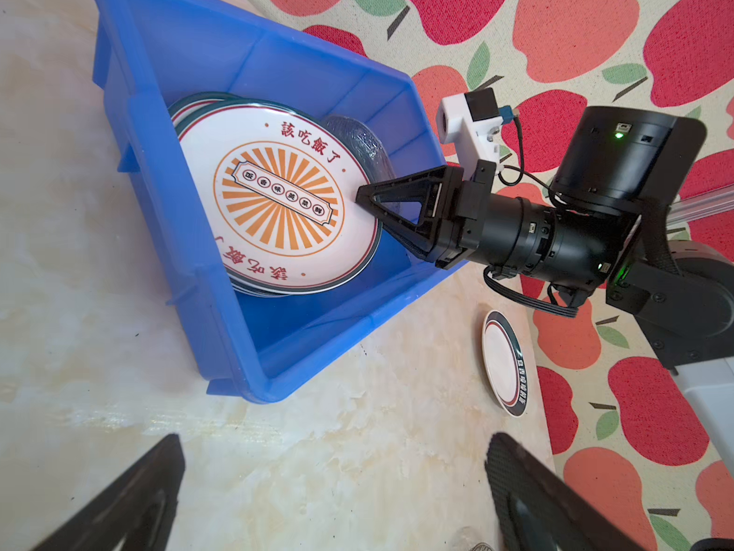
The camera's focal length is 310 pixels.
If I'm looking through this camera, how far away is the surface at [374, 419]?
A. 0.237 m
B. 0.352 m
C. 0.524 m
B
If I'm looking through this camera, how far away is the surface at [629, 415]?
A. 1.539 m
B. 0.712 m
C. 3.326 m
B
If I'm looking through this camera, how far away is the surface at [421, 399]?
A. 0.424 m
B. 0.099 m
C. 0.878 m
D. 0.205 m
A
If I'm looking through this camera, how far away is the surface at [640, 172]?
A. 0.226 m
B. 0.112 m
A
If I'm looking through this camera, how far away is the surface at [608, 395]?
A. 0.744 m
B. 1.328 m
A
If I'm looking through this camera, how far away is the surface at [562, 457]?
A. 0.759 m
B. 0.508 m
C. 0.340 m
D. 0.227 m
A
